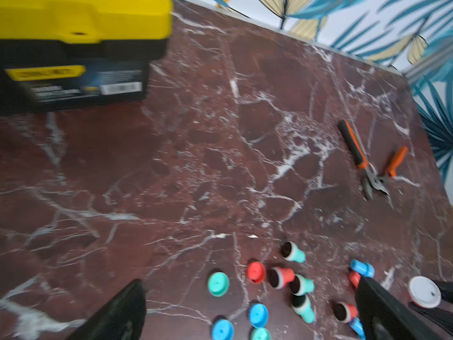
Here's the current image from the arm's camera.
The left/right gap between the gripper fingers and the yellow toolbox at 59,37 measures 5.8 in to the left.
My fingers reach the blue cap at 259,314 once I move 0.4 in to the right, 8.8 in down and 4.6 in forward.
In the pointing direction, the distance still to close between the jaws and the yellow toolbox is 5.0 in.
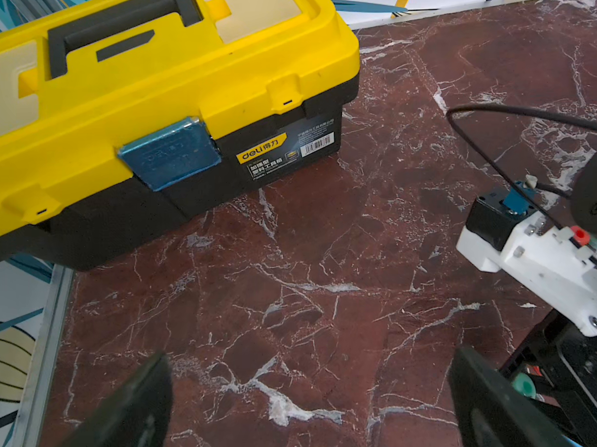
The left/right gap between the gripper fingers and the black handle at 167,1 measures 5.1 in to the left.
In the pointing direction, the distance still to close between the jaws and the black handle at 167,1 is 10.6 in.
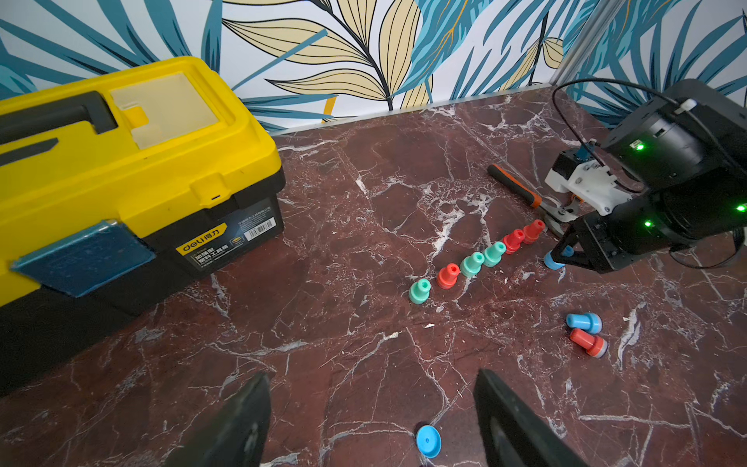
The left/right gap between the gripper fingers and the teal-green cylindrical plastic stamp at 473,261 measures 5.6 in to the right.
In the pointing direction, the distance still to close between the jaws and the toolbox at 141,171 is 5.9 in.
